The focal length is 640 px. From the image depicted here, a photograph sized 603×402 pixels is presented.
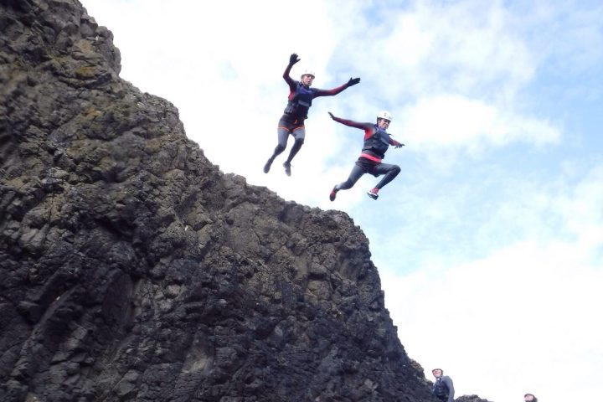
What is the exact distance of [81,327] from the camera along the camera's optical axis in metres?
13.4

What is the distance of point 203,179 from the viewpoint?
17.2m

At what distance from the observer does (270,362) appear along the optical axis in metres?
15.8

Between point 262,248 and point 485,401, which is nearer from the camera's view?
point 262,248

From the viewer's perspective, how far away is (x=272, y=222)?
1848 cm

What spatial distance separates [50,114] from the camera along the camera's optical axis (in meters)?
15.2

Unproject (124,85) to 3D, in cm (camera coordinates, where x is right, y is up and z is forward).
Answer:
(-466, 305, 1680)

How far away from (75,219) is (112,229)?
883 mm

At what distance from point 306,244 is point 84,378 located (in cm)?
773

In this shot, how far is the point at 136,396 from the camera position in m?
13.5

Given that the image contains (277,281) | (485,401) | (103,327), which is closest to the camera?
(103,327)

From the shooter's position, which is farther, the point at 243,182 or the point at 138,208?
the point at 243,182

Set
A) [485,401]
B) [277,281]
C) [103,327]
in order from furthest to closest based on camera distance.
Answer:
[485,401]
[277,281]
[103,327]

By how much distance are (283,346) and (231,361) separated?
6.18ft

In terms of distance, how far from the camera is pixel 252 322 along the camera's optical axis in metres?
15.9

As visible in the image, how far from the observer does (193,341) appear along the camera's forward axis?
580 inches

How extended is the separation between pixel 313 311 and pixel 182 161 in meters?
5.41

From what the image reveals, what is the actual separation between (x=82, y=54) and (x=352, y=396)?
11441mm

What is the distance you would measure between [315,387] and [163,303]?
462 cm

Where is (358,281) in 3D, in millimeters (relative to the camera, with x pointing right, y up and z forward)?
(1769, -2492, 19703)

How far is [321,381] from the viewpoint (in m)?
16.6

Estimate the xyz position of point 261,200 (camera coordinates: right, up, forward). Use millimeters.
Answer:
(-1169, 12, 18781)
